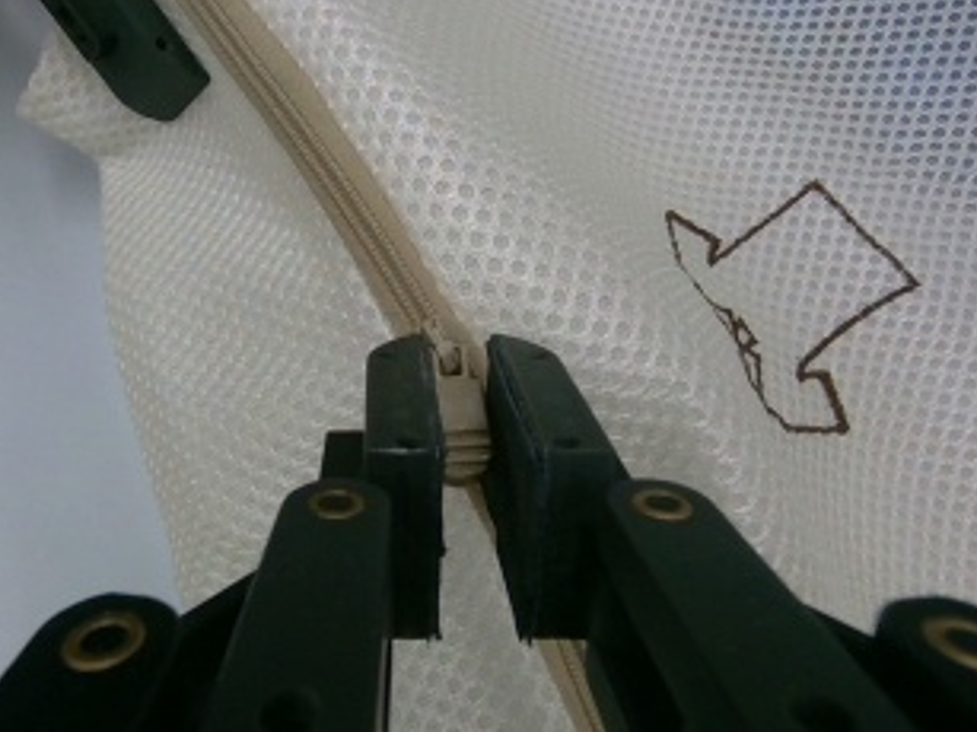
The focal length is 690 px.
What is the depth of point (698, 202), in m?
0.179
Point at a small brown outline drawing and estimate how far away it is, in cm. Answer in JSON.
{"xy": [806, 373], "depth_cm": 16.4}
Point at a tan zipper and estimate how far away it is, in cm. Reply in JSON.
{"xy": [272, 81], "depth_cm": 10.8}
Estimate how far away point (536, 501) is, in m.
0.072
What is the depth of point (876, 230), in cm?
16.9
